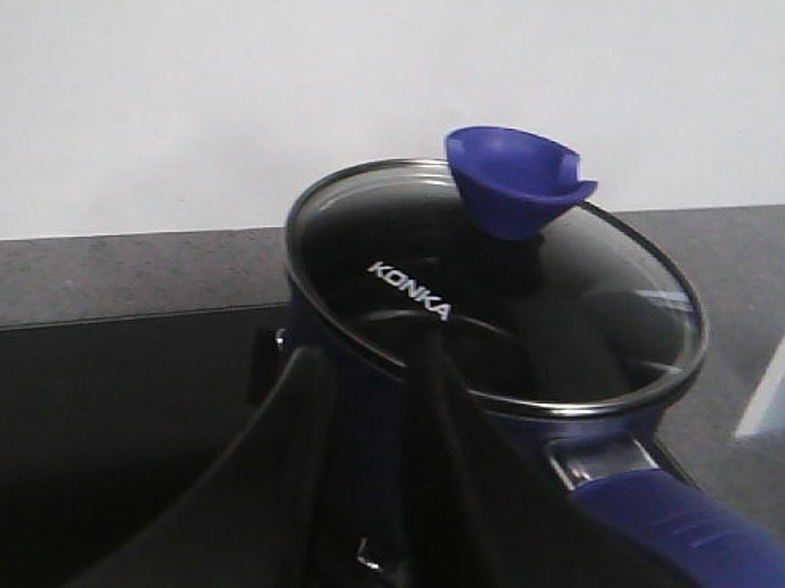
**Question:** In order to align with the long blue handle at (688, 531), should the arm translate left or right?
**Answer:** right

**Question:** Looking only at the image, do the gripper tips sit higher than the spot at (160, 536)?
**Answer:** yes

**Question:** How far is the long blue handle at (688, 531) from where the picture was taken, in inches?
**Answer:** about 8.4 inches

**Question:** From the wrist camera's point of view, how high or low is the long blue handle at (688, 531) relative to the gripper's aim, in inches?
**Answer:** down by 3.6 inches

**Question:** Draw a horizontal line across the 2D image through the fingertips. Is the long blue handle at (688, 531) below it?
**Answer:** yes

